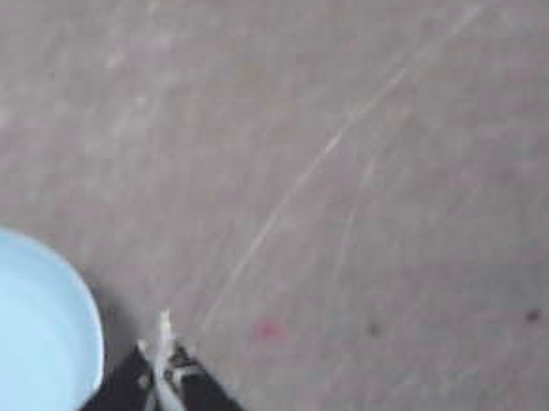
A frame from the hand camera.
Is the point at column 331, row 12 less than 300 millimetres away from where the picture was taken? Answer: no
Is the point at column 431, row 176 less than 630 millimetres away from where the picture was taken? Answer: yes
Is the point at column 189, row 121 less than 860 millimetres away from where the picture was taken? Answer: yes
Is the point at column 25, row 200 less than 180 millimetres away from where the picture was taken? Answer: no
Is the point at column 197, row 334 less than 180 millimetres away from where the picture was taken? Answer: no
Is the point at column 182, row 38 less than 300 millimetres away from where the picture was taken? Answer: no
